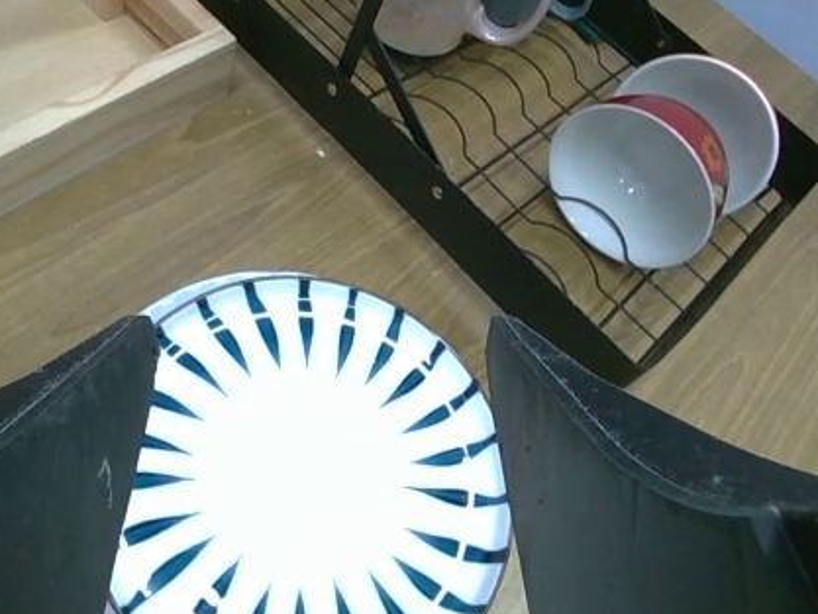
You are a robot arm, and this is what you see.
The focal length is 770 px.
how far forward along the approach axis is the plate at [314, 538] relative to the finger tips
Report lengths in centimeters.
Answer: 3.8 centimeters
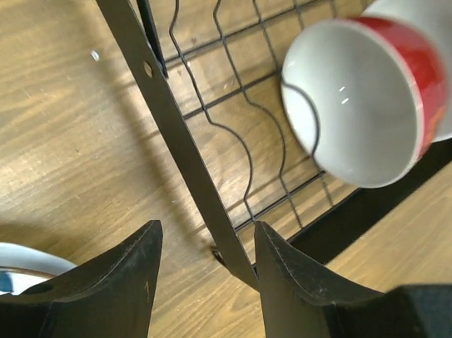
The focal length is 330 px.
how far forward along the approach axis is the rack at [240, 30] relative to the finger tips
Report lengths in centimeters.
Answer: 17.7 centimeters
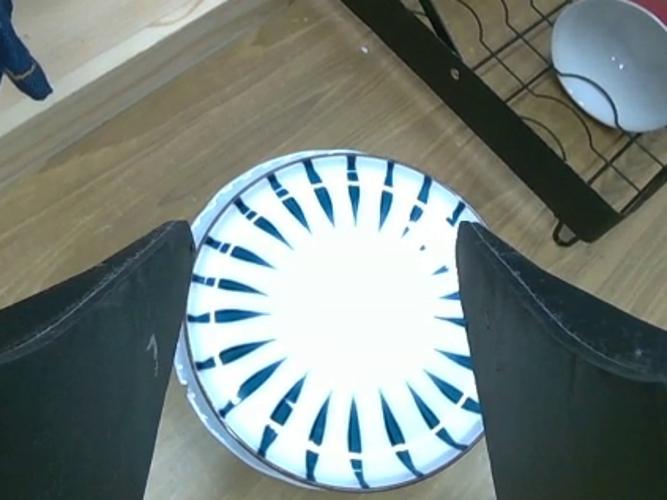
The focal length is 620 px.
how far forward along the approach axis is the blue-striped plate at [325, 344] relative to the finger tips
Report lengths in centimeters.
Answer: 6.9 centimeters
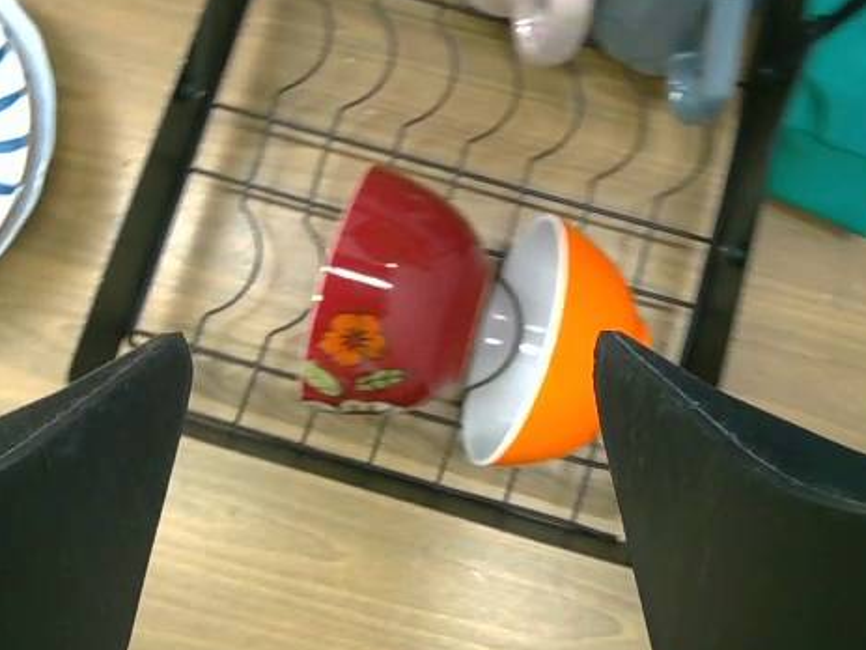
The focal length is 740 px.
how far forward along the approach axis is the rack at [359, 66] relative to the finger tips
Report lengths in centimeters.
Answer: 26.9 centimeters
